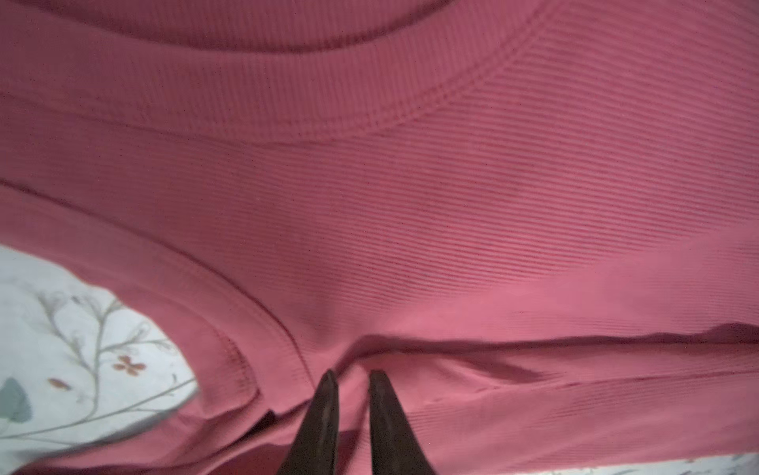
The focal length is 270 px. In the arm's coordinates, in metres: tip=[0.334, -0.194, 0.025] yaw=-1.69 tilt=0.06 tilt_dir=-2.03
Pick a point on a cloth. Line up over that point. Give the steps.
Cloth: pixel (449, 193)
Going straight down, the gripper lands at: (355, 351)
Error right in the picture ≈ 0.029 m
Error up in the picture ≈ 0.062 m
Picture right, in the arm's axes = (cos(yaw), sin(yaw)) = (cos(-1.69), sin(-1.69)) = (-0.119, -0.993)
Picture up, in the arm's axes = (-sin(yaw), cos(yaw)) = (0.993, -0.119)
Move = error right × picture right + error up × picture up = 0.029 × (-0.119, -0.993) + 0.062 × (0.993, -0.119) = (0.058, -0.036) m
Target = tip + move = (0.334, -0.194) + (0.058, -0.036) = (0.392, -0.230) m
Distance to move = √(0.058² + (-0.036)²) = 0.068 m
Lined up to begin with (within 0.02 m)? 0.068 ≥ 0.02, so no
